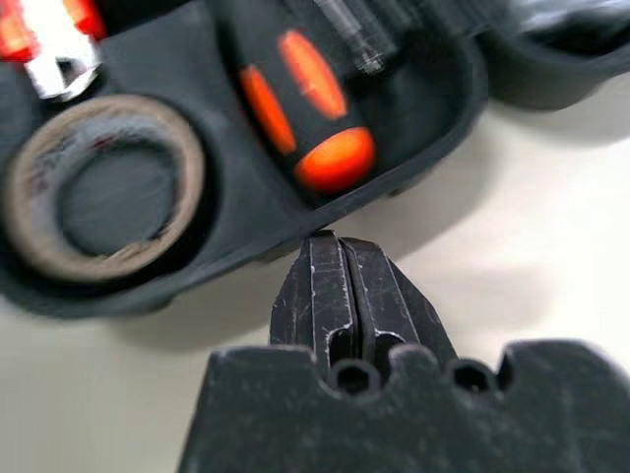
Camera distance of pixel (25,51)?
11.9 cm
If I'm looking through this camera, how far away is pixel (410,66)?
12.6 cm
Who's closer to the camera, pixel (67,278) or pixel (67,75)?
pixel (67,278)
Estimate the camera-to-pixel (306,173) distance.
11.1 cm
